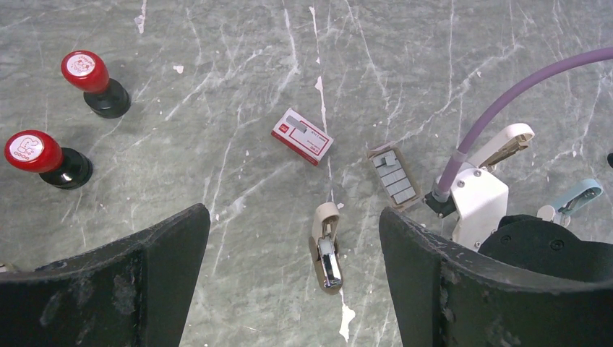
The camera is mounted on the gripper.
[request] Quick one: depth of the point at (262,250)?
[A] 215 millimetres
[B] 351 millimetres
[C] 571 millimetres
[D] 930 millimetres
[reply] [B]
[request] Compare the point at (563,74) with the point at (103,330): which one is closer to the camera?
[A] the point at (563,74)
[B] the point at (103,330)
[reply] [B]
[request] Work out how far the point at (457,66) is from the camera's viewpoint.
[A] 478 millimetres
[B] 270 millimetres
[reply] [A]
